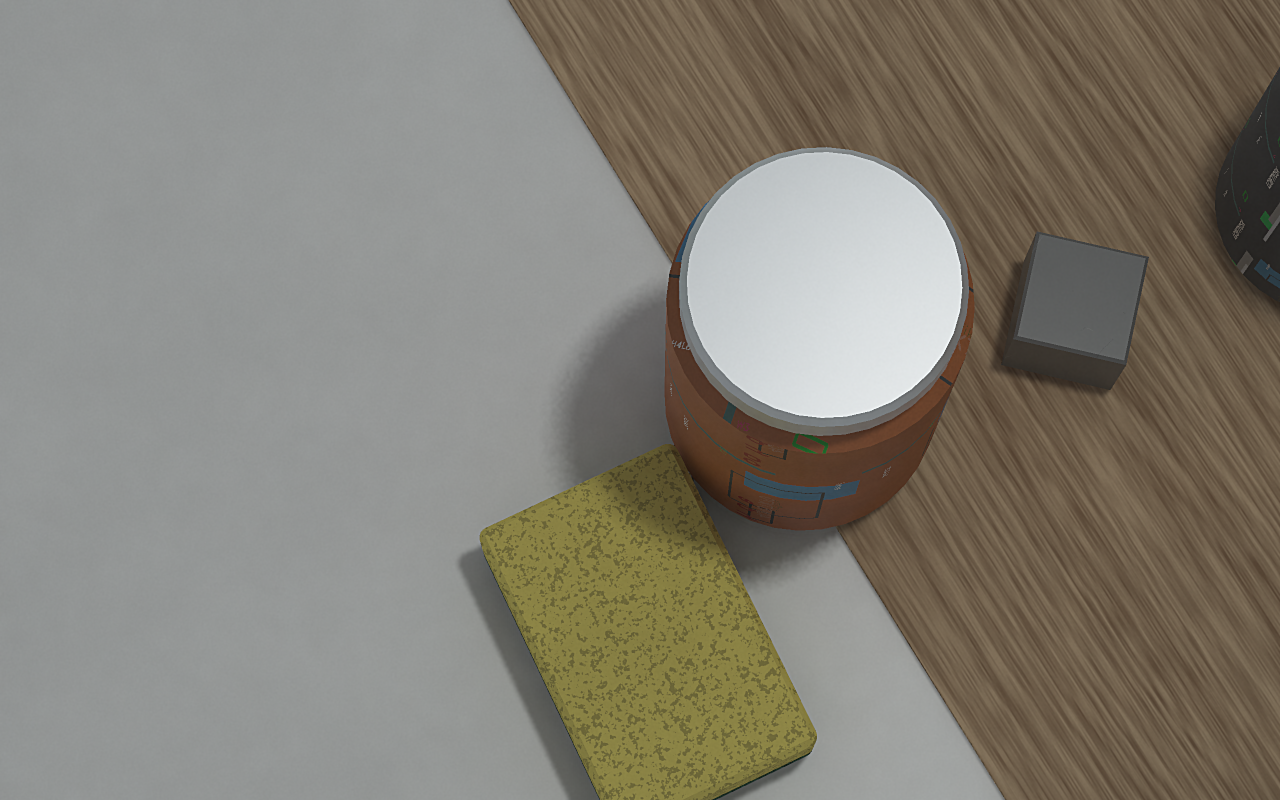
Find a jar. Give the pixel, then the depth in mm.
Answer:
[813, 336], 814 mm

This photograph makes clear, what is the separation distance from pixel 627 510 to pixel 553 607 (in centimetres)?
3.7

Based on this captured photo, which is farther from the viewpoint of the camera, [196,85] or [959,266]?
[196,85]

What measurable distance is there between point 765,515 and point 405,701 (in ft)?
0.405

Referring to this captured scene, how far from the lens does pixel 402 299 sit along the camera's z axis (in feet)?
3.155

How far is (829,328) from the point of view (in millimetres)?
814

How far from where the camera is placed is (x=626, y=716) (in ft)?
2.964

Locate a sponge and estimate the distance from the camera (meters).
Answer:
(648, 636), 0.909 meters

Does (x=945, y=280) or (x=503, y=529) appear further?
(x=503, y=529)

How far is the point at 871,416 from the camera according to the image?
810 millimetres

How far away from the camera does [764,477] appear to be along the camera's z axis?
2.855 feet

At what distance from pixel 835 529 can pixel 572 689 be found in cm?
10.0

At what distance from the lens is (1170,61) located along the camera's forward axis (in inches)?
38.42

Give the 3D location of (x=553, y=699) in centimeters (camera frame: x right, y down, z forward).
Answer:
(-2.6, 8.9, 91.8)

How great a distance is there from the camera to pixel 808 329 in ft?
2.672

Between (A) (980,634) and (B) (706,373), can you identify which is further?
(A) (980,634)

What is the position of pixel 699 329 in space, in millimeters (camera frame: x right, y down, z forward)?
(16, -19, 814)

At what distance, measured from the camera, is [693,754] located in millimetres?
901

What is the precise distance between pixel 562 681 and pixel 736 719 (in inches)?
2.06
